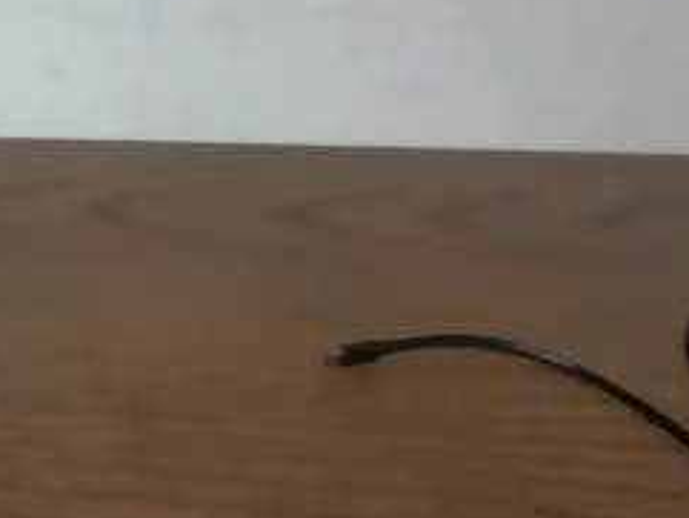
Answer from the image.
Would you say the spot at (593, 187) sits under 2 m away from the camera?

yes

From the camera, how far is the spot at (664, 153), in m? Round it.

0.73

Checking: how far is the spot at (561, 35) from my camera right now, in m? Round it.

0.67

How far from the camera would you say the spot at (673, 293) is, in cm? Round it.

54

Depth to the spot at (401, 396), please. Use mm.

413

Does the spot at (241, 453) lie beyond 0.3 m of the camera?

yes

